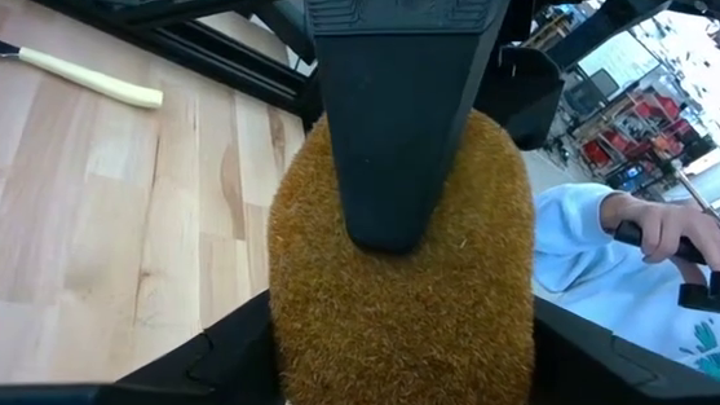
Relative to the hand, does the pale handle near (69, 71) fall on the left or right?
Left
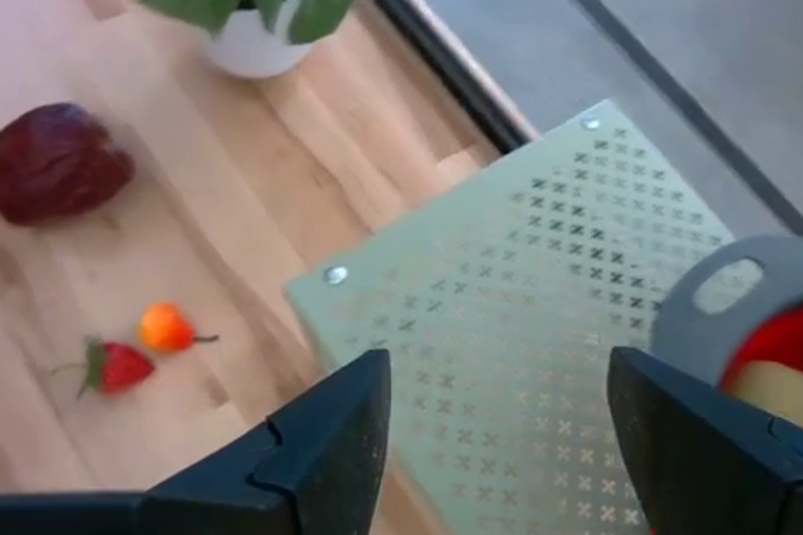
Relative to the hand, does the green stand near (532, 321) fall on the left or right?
Right
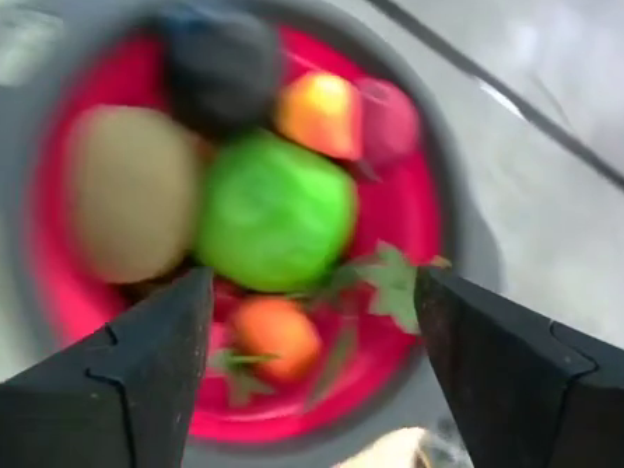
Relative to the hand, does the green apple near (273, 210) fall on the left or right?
Left
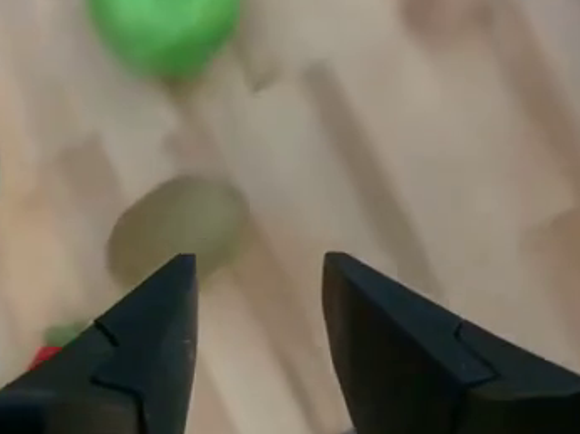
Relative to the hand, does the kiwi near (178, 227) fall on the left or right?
Left
